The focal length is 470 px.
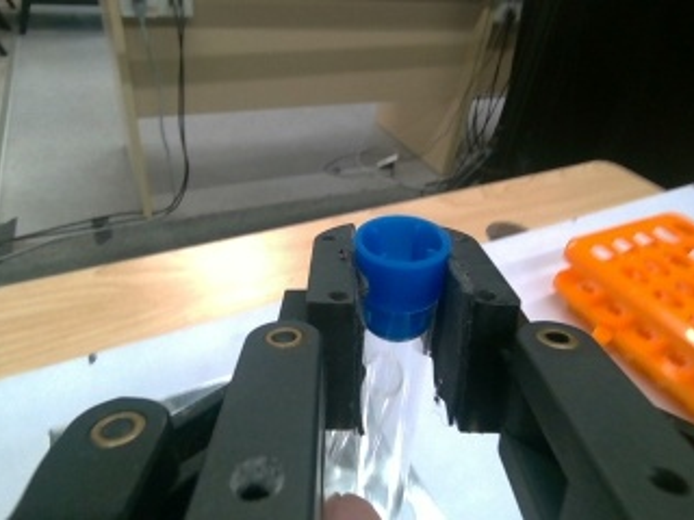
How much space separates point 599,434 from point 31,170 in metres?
2.02

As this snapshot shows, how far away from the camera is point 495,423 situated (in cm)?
8.6

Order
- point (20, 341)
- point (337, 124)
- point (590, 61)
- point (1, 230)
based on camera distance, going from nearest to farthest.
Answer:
point (20, 341) < point (590, 61) < point (1, 230) < point (337, 124)

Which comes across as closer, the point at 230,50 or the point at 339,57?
the point at 230,50

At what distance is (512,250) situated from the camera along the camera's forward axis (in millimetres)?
379

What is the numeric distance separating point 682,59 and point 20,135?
2.23 metres

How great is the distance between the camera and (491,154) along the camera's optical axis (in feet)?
4.82

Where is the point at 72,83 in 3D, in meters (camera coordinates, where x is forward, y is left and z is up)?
(2.399, 1.417, 0.913)

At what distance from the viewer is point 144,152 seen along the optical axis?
4.978 feet

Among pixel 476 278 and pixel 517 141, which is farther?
pixel 517 141

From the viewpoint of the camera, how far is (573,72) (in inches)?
50.45

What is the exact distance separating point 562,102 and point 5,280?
159.8 cm

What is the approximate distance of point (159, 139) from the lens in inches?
59.71

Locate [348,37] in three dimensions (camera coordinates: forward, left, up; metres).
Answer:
(1.448, -0.003, 0.686)

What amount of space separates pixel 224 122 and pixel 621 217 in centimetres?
199.7

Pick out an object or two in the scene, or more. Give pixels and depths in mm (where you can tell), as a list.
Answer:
- orange plastic perforated rack [684, 302]: 272 mm
- clear blue-capped tube [402, 284]

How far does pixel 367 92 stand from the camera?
5.259 ft

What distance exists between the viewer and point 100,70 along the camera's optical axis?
8.455 ft
